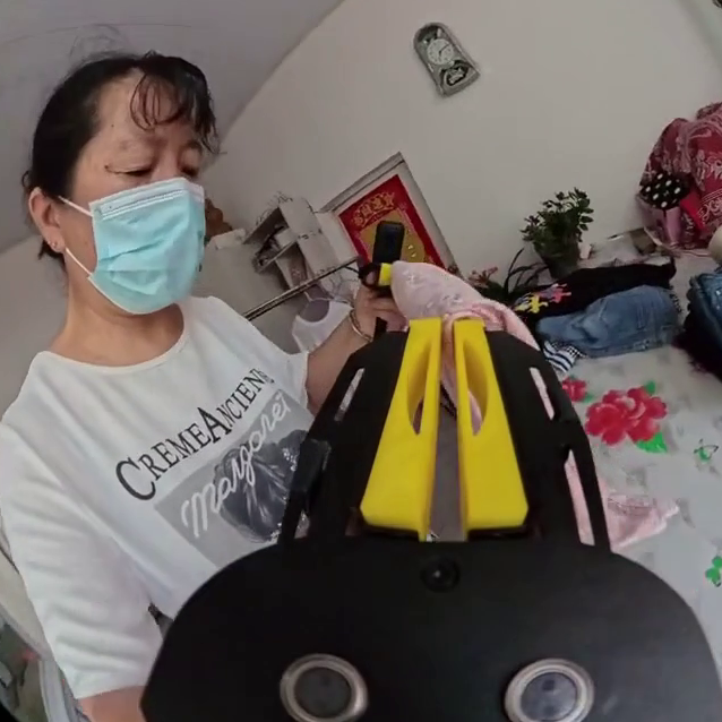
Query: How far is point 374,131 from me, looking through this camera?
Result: Its depth is about 1.97 m.
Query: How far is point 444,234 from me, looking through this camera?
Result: Its depth is about 2.14 m.
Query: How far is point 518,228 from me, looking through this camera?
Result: Its depth is about 1.80 m.
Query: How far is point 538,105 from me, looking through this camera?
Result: Its depth is about 1.30 m.
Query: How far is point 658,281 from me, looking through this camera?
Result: Its depth is about 0.74 m.
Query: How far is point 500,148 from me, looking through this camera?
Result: Its depth is about 1.58 m.
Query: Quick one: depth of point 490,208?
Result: Point 490,208 sits about 1.84 m away.
